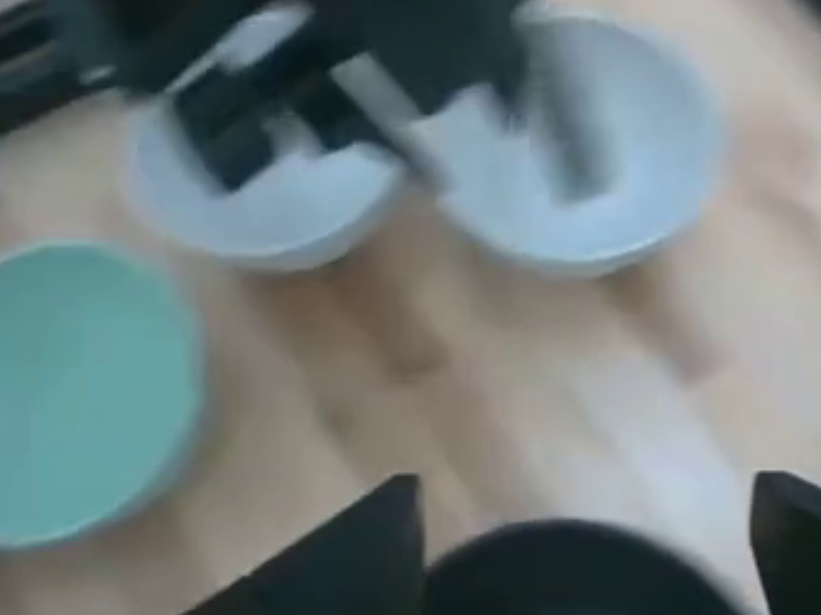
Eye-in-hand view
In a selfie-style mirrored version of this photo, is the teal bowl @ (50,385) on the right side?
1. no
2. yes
2
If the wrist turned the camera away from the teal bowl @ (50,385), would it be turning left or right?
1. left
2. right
2
